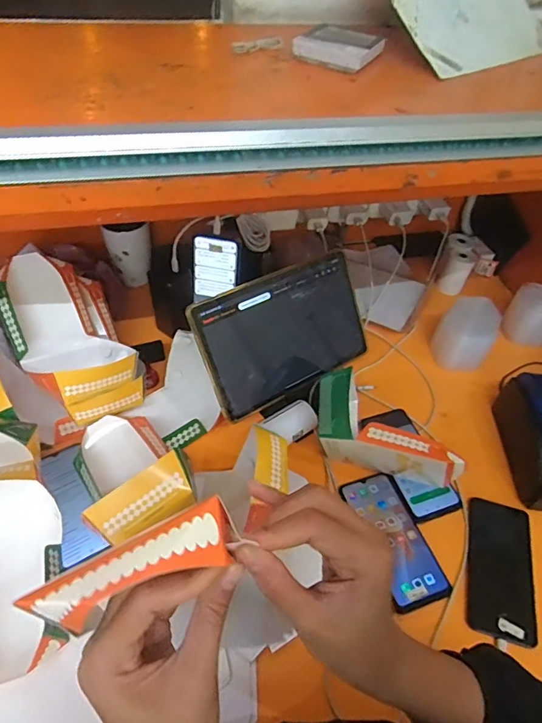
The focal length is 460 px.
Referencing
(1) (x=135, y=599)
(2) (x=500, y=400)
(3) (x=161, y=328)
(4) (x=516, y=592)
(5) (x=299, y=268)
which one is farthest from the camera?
(3) (x=161, y=328)

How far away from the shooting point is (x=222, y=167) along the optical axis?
0.40 metres

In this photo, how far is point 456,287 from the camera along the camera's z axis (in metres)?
0.94

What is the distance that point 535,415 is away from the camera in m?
0.63

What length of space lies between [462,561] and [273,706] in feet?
0.89

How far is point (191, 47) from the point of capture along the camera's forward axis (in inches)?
23.24

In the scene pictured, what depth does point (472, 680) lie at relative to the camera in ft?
1.05

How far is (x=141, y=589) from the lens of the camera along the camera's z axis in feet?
0.72

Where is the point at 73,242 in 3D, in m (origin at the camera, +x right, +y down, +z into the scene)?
(-0.344, -0.208, 0.811)

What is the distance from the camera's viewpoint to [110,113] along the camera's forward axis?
45.6 cm

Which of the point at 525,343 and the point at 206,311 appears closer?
the point at 206,311

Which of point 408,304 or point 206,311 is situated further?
point 408,304

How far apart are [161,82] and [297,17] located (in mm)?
339

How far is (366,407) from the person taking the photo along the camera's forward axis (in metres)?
0.73

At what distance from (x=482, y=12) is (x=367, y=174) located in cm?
45.7

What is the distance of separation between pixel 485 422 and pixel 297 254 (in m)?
0.44

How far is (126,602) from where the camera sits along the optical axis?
0.22 m

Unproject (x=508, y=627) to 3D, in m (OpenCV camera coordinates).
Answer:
(0.266, 0.297, 0.519)

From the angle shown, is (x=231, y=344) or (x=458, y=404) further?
(x=458, y=404)

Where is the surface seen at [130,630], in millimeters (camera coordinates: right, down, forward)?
(-66, 125, 217)

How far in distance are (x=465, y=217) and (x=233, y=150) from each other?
0.84 m

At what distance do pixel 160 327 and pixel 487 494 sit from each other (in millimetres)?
576

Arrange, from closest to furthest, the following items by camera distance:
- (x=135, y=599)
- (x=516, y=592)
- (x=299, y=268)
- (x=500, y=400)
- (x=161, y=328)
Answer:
1. (x=135, y=599)
2. (x=516, y=592)
3. (x=299, y=268)
4. (x=500, y=400)
5. (x=161, y=328)
